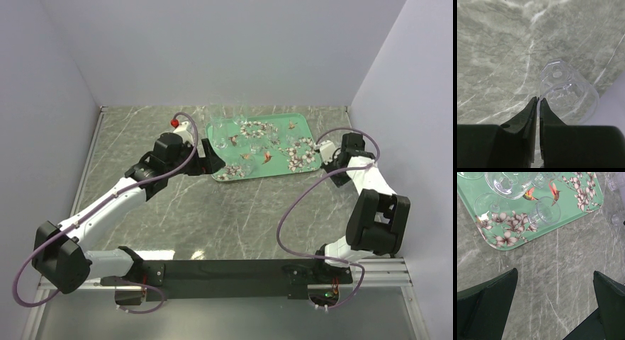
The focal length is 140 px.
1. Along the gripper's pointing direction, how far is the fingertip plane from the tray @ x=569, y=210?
313 mm in the pointing direction.
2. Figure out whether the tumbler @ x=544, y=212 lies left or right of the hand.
Looks like left.
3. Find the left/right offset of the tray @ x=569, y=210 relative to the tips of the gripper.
Maybe 32 mm right.
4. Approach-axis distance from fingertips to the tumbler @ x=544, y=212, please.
Approximately 249 mm.
